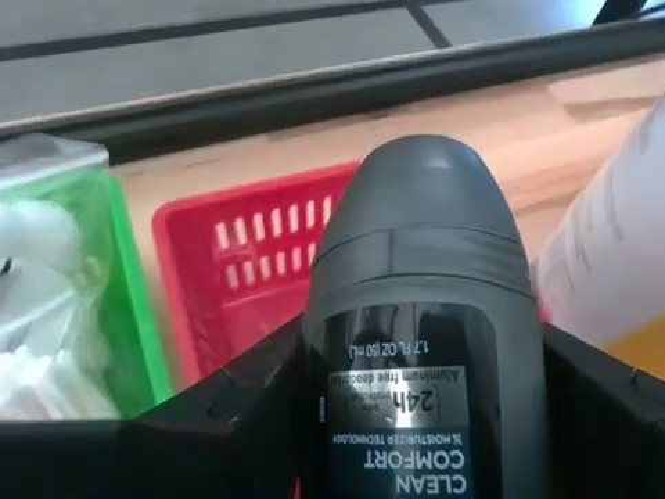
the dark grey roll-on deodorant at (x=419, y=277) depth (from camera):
7 cm
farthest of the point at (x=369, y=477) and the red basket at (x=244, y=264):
The red basket at (x=244, y=264)
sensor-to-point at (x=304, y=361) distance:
8 cm
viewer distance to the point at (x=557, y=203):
25 cm
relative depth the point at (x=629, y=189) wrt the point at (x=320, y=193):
-6 cm
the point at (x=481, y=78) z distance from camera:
29 cm
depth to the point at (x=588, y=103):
30 cm
